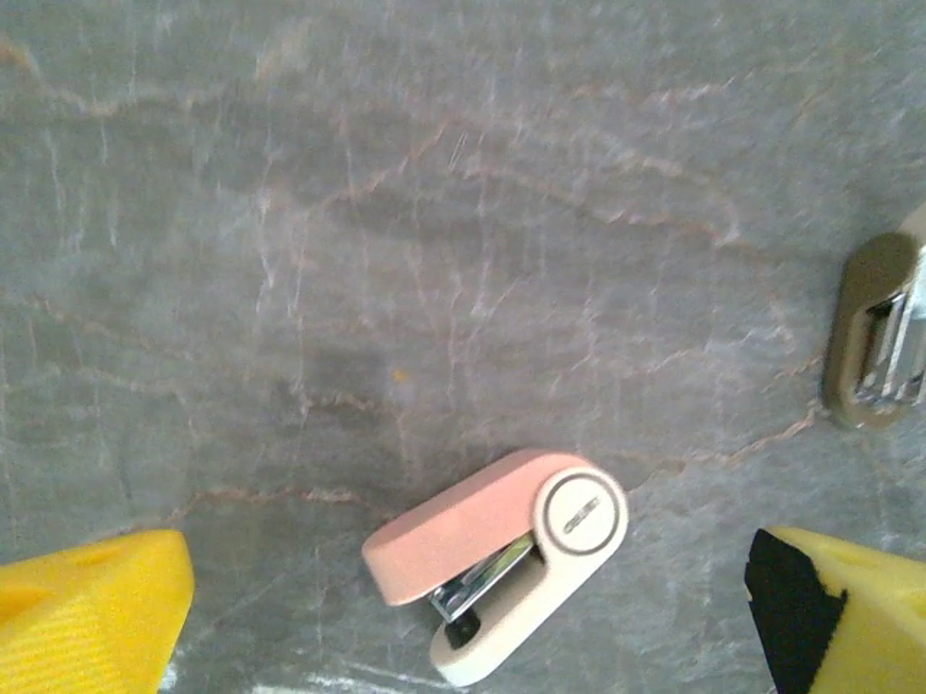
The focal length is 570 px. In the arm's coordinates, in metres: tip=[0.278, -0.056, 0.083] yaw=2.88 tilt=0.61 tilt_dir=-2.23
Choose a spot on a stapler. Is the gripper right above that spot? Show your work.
Stapler: at (501, 566)
Spot straight below the gripper: (400, 494)
Gap right in the picture ~ 0.023 m
Gap up in the picture ~ -0.016 m
Picture right, in the arm's axes = (cos(yaw), sin(yaw)) = (cos(2.88), sin(2.88)) = (-0.966, 0.259)
Picture up, in the arm's axes = (-sin(yaw), cos(yaw)) = (-0.259, -0.966)
Move = gap right * picture right + gap up * picture up = 0.023 * (-0.966, 0.259) + (-0.016) * (-0.259, -0.966) = (-0.018, 0.021) m
Target = tip + move = (0.278, -0.056) + (-0.018, 0.021) = (0.260, -0.035) m
Length of the move = sqrt((-0.018)**2 + 0.021**2) = 0.028 m
Lined up (within 0.02 m)? 0.028 >= 0.02, so no
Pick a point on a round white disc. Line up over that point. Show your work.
Round white disc: at (582, 509)
Spot straight below the gripper: (400, 494)
Gap right in the picture ~ 0.043 m
Gap up in the picture ~ -0.001 m
Picture right, in the arm's axes = (cos(yaw), sin(yaw)) = (cos(2.88), sin(2.88)) = (-0.966, 0.259)
Picture up, in the arm's axes = (-sin(yaw), cos(yaw)) = (-0.259, -0.966)
Move = gap right * picture right + gap up * picture up = 0.043 * (-0.966, 0.259) + (-0.001) * (-0.259, -0.966) = (-0.041, 0.012) m
Target = tip + move = (0.278, -0.056) + (-0.041, 0.012) = (0.237, -0.044) m
Length of the move = sqrt((-0.041)**2 + 0.012**2) = 0.043 m
Lined up before moving (within 0.02 m)? 0.043 >= 0.02, so no
